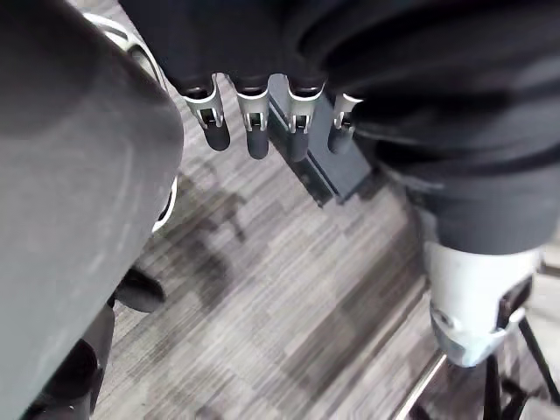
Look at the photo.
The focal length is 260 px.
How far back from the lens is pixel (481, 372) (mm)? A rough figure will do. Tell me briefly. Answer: The camera is separated from pixel (481, 372) by 961 mm.
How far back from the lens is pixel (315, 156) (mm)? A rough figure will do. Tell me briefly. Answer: The camera is separated from pixel (315, 156) by 541 mm.
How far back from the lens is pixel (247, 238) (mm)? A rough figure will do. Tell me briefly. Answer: The camera is separated from pixel (247, 238) by 650 mm.
